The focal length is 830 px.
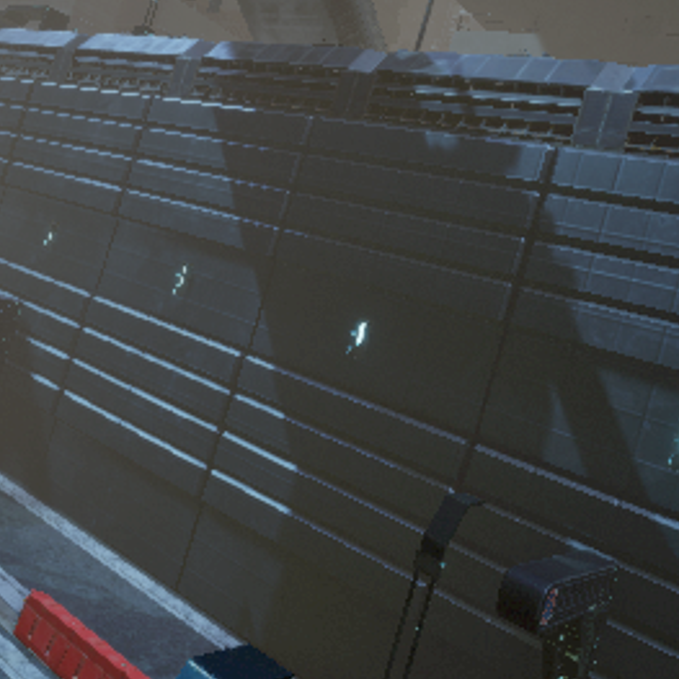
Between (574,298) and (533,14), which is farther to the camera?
(533,14)

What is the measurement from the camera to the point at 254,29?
2958cm

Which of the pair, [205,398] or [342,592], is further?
[205,398]

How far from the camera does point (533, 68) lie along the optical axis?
17660 mm

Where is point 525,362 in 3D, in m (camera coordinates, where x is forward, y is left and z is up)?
(16.46, -3.46, -0.35)

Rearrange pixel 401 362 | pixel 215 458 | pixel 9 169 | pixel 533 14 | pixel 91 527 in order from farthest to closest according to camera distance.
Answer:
pixel 533 14
pixel 9 169
pixel 91 527
pixel 215 458
pixel 401 362

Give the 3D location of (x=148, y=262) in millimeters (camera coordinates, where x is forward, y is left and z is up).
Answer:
(22237, 5316, 2183)

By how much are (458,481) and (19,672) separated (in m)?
8.73

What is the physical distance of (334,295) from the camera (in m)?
18.9

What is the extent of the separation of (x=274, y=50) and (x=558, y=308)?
10.8m

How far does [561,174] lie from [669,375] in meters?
4.18

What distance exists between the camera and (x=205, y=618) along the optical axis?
64.0ft

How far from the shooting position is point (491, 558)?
16.4m

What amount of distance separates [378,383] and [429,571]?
6622mm

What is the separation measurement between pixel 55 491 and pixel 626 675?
15032 millimetres

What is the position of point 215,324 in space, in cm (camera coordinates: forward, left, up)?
(2068, 318, 46)

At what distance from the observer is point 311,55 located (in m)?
20.8

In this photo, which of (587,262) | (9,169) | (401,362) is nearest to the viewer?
(587,262)

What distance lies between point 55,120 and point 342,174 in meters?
11.4

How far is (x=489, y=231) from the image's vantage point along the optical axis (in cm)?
1698

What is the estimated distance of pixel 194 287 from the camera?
21205 millimetres

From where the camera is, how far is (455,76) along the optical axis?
720 inches
